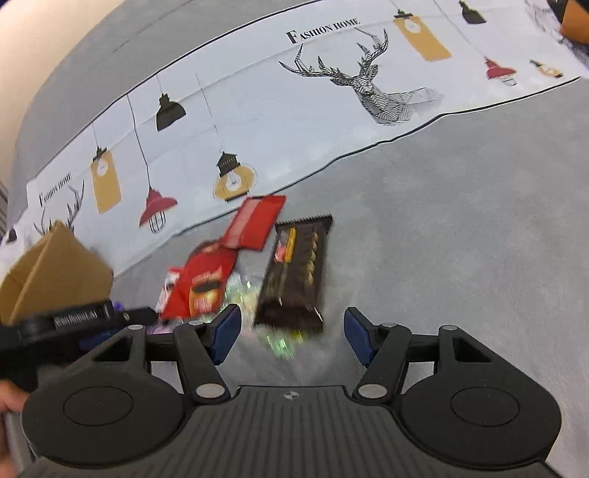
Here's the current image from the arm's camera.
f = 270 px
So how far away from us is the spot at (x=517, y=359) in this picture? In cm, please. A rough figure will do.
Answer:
12
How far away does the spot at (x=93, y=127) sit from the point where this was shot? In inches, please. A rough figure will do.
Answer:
15
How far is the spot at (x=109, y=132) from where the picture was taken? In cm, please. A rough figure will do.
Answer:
39
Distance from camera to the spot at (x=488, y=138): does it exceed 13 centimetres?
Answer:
yes
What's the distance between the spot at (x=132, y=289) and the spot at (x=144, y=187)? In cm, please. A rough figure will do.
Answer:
17
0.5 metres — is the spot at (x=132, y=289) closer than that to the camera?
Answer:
yes
